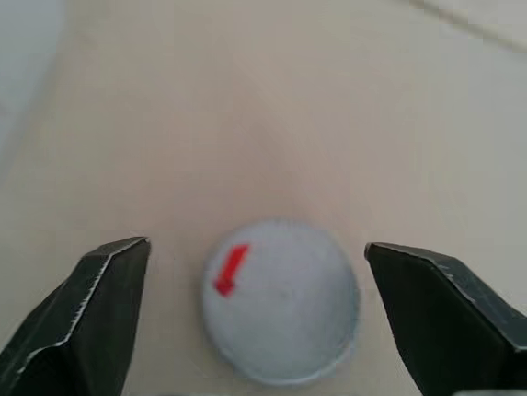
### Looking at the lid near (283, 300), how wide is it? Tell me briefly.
Around 47 millimetres across.

